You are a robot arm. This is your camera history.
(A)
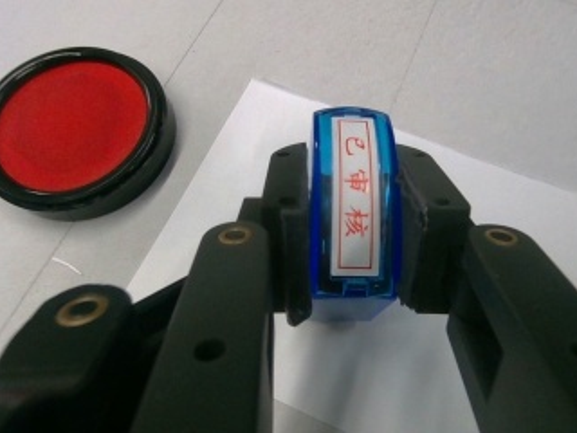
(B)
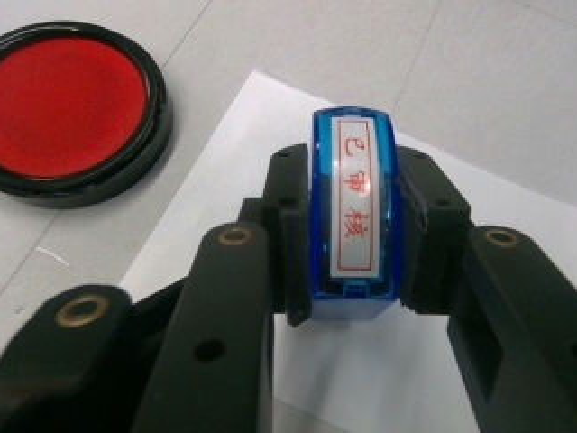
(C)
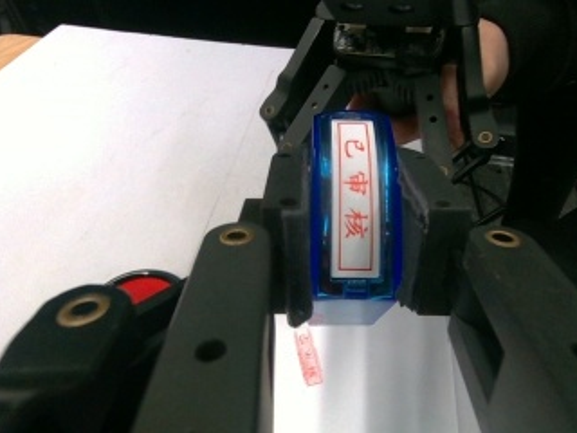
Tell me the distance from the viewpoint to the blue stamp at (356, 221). 98 mm
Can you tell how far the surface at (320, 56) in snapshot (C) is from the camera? 192 mm
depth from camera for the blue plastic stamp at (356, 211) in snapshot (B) 95 mm
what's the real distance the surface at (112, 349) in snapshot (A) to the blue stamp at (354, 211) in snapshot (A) 59 mm
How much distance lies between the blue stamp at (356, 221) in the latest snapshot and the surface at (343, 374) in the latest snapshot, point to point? 162 mm
